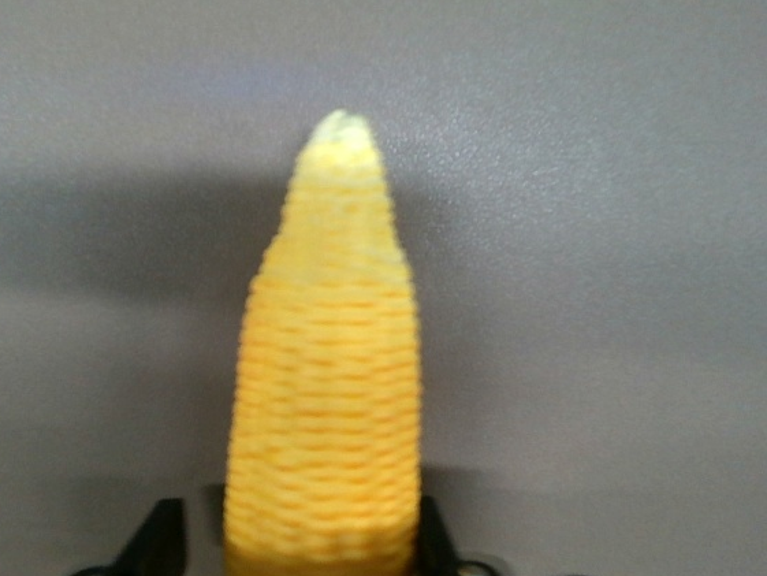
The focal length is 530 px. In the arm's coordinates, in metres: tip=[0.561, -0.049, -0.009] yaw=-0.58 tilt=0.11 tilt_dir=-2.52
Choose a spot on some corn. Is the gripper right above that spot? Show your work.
Corn: pixel (327, 389)
Going straight down, the gripper lands at: (298, 514)
Gap right in the picture ≈ 0.012 m
Gap up in the picture ≈ 0.056 m
Picture right, in the arm's axes = (cos(yaw), sin(yaw)) = (cos(-0.58), sin(-0.58)) = (0.836, -0.548)
Picture up, in the arm's axes = (-sin(yaw), cos(yaw)) = (0.548, 0.836)
Move = gap right × picture right + gap up × picture up = 0.012 × (0.836, -0.548) + 0.056 × (0.548, 0.836) = (0.041, 0.040) m
Target = tip + move = (0.561, -0.049) + (0.041, 0.040) = (0.602, -0.009) m
Distance to move = √(0.041² + 0.040²) = 0.057 m
Lined up (within 0.02 m)? 0.057 ≥ 0.02, so no
